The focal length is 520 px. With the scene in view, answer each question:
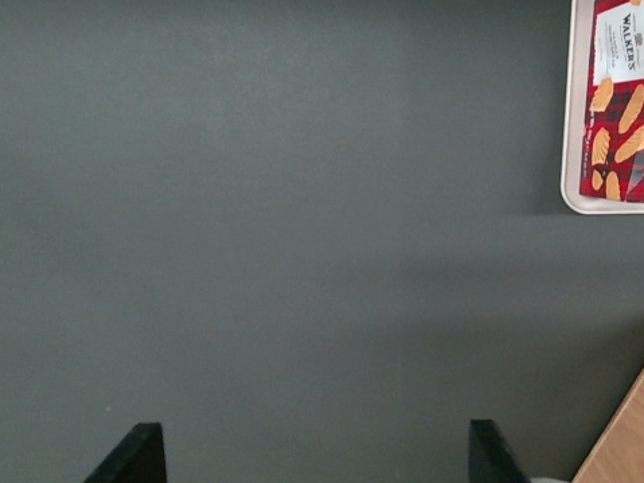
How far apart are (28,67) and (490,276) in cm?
58.5

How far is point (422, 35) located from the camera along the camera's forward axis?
57.6 centimetres

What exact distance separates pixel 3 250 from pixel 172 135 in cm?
25.9

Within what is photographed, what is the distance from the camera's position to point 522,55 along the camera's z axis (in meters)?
0.573

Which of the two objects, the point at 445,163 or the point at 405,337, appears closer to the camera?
the point at 445,163

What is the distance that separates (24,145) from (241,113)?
0.258 meters

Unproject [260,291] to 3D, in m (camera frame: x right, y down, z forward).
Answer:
(-0.075, 0.062, 0.646)

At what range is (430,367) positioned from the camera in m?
0.652

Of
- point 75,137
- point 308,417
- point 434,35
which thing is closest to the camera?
point 434,35

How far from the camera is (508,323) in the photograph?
63.4 cm

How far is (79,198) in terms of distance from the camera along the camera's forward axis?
0.638m

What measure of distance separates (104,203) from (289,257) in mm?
230

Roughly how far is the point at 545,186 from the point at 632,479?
353mm

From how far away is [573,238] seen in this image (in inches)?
23.95

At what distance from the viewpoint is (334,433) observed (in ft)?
2.229

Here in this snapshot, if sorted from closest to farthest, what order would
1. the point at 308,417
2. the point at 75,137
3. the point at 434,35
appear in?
the point at 434,35, the point at 75,137, the point at 308,417

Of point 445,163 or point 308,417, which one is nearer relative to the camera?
point 445,163

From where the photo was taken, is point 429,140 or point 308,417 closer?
point 429,140

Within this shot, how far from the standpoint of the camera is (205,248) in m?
0.640

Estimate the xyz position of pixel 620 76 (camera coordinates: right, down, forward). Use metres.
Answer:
(0.305, -0.169, 0.520)

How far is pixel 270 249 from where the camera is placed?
2.083 feet

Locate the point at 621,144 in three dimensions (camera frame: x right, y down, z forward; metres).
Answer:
(0.304, -0.098, 0.514)

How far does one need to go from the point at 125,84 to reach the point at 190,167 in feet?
0.378
